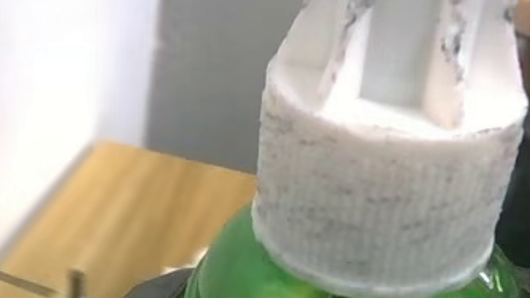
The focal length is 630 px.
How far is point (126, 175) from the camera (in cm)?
53.2
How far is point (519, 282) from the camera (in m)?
0.076
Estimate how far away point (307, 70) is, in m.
0.059
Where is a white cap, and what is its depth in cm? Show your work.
Position in the image: (394, 100)
Edge pixels: (271, 62), (521, 85)
Size in pixels = sqrt((521 - 271)^2 + (85 - 62)^2) = 251 px
Real size ≈ 2.4 cm
Distance = focal length * real size / size in pixels = 630 * 2.4 / 251 = 6.0 cm
